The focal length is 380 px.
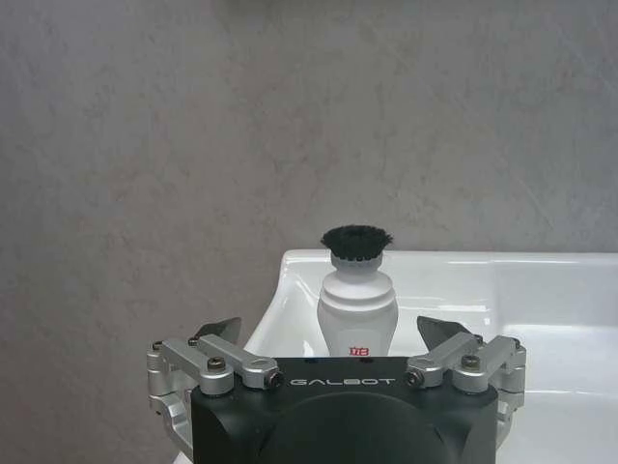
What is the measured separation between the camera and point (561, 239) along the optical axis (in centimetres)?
34.6

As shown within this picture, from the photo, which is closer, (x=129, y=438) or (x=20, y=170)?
(x=20, y=170)

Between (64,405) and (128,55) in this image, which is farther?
(64,405)

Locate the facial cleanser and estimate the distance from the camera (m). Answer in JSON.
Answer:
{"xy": [356, 300], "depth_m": 0.170}

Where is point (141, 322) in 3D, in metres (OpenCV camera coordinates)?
(-0.211, 0.106, 0.455)

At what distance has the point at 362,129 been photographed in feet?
1.140

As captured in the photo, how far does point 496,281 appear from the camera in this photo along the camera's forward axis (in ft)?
1.112

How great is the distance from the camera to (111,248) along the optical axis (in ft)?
1.407

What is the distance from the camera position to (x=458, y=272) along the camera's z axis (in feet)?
1.142

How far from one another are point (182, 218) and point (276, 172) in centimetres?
11.9

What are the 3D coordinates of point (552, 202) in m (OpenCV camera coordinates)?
(0.218, -0.031, 0.338)

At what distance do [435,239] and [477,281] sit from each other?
0.055m

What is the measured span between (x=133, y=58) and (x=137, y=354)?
1.133 feet

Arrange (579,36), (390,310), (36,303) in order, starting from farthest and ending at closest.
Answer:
(36,303) > (579,36) > (390,310)

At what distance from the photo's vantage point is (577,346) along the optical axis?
0.311 m

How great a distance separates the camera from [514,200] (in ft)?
1.127

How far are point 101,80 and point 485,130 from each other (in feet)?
1.229

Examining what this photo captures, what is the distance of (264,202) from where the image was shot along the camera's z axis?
38.3cm
